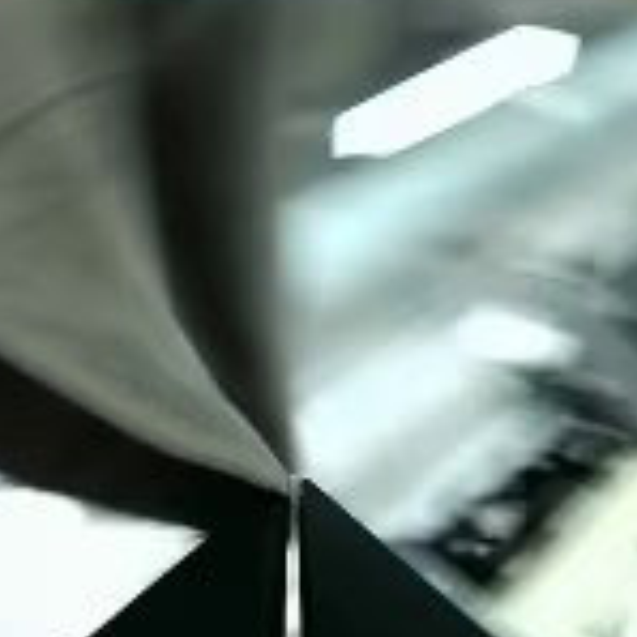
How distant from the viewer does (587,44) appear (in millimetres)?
454

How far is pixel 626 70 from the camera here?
48.7 centimetres

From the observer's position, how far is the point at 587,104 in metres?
0.48

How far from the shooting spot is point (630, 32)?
47.2 centimetres

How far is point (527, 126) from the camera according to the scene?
1.492 ft

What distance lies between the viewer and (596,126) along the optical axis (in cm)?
49.5

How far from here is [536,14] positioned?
41.6 cm

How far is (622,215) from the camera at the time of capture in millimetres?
561

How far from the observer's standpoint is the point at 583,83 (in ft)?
1.53
